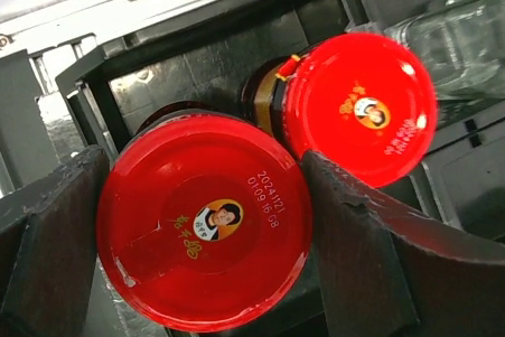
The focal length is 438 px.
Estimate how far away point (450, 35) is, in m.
0.238
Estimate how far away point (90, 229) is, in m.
0.123
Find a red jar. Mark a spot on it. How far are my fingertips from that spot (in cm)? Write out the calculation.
Where the fingertips would meet: pixel (209, 161), depth: about 14.9 cm
Red jar: pixel (204, 219), depth: about 12.4 cm
Ahead = object depth - fingertip depth = 12.4 - 14.9 = -2.5 cm
Right of the fingertips: about -0.1 cm
Down from the fingertips: about 1.3 cm
Distance = sqrt(ahead^2 + right^2 + down^2) = sqrt((-2.5)^2 + (-0.1)^2 + 1.3^2) = 2.8 cm
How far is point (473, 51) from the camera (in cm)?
22.6
